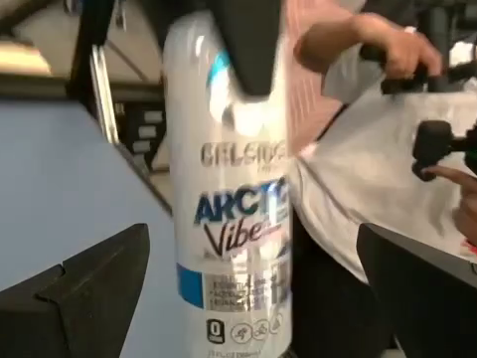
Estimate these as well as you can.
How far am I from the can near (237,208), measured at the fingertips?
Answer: 0.013 m
